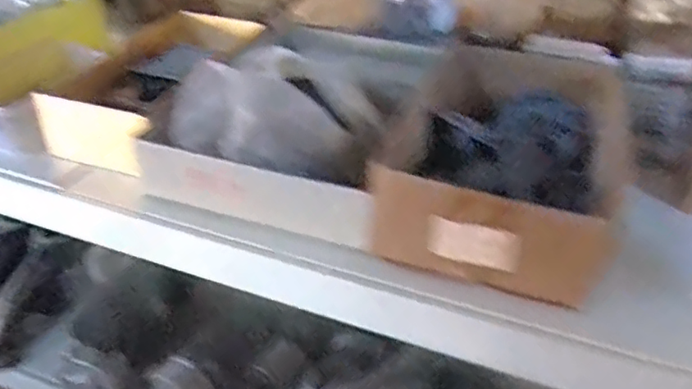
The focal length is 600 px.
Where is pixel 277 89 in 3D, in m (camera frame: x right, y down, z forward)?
(-0.064, -0.098, 0.557)

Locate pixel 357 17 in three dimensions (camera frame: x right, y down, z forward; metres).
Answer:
(0.015, -0.247, 0.834)

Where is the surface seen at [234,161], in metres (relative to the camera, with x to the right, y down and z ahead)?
(-0.097, -0.029, 0.522)

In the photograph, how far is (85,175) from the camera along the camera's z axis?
2.048 ft

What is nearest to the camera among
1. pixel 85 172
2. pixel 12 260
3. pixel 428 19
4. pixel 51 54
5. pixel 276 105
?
pixel 276 105

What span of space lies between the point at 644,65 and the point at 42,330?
875 mm

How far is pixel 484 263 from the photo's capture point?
0.48 m

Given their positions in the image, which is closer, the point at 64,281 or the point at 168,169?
the point at 168,169

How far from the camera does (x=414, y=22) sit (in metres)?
0.73

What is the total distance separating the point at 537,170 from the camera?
1.925ft

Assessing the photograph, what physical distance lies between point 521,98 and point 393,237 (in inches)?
9.36

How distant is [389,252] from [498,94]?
23.1 centimetres

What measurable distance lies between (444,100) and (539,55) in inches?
4.90

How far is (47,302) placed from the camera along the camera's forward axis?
0.90m

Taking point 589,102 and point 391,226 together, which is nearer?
point 391,226

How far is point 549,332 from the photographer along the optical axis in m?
0.47

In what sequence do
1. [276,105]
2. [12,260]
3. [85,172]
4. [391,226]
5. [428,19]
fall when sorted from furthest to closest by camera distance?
[12,260], [428,19], [85,172], [276,105], [391,226]

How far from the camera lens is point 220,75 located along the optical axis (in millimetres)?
543

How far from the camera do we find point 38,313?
0.90 metres

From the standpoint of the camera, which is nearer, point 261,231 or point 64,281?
point 261,231

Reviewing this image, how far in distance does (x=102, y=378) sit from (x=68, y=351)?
0.187 ft

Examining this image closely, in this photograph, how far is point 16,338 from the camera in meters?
0.89

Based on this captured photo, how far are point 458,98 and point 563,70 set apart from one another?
4.90 inches
